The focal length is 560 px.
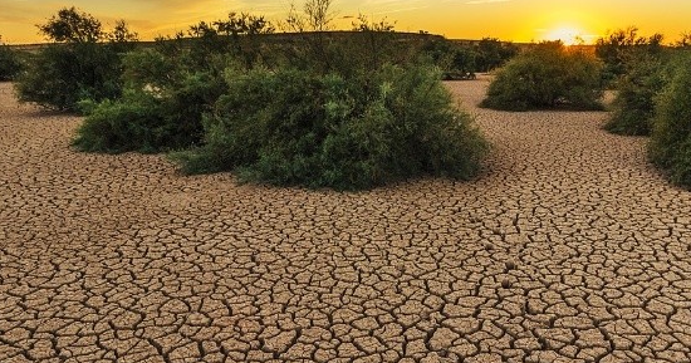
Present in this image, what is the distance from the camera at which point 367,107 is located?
9148mm

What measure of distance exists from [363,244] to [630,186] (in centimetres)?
458

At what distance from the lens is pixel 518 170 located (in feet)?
31.0

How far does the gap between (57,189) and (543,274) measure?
718 centimetres

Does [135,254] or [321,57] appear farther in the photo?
[321,57]

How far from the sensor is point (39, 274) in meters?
5.64

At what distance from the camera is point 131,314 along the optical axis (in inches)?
187

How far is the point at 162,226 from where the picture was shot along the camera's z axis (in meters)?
6.99

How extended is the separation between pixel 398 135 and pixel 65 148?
7.11 m

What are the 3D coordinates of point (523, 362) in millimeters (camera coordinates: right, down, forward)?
(1256, 1261, 3776)

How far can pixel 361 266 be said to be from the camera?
5.55 meters

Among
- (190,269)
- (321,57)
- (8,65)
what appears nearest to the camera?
(190,269)

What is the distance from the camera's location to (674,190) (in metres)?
7.80

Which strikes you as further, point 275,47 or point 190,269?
point 275,47

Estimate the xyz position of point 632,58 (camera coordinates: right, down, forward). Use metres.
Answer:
(8.09, -3.44, 14.88)

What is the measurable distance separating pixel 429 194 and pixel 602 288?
3566 mm

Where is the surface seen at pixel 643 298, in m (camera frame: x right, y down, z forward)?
(2.58, 1.01, 4.55)

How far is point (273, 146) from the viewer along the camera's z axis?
941 centimetres

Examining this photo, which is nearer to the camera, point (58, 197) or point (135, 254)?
point (135, 254)

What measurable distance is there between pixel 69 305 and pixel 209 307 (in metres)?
1.18

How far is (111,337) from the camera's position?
14.4 feet

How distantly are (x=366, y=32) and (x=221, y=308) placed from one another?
7.39 m

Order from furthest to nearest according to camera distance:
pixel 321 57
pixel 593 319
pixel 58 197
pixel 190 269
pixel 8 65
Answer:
pixel 8 65 → pixel 321 57 → pixel 58 197 → pixel 190 269 → pixel 593 319
